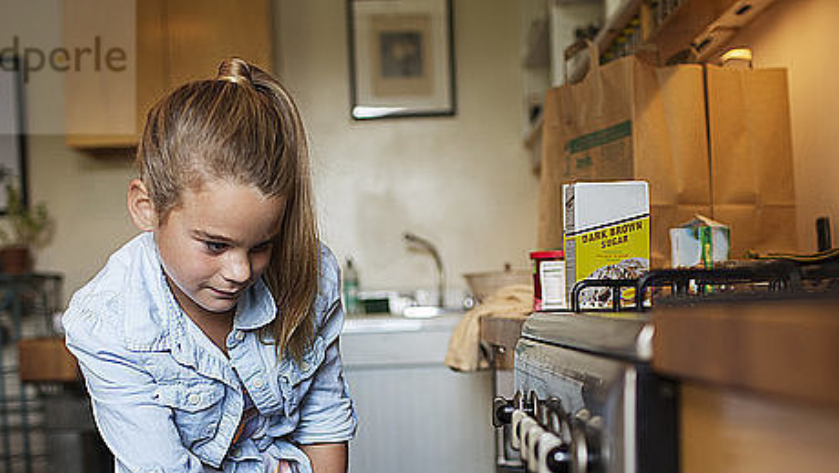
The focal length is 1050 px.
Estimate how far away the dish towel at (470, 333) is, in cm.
223.4
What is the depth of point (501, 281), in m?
2.609
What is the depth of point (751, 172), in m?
1.897
